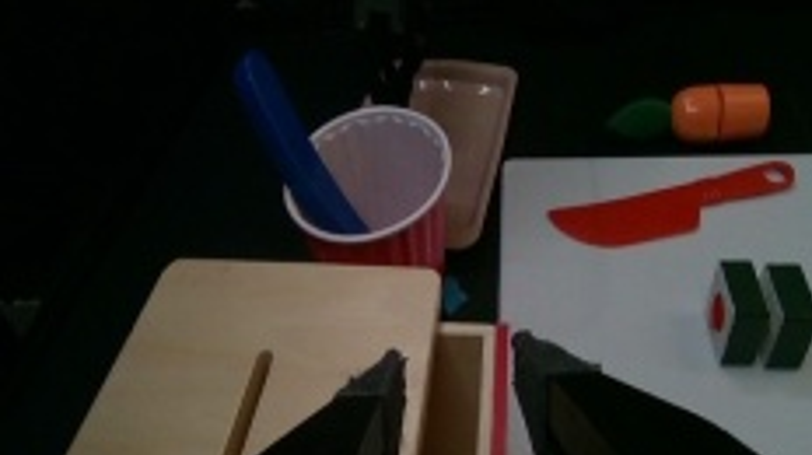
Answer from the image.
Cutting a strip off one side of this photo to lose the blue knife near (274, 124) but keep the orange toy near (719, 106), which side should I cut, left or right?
left
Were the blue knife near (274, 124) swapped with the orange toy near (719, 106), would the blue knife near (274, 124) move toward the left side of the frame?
no
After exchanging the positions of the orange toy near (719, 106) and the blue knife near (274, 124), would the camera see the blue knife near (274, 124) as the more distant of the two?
yes
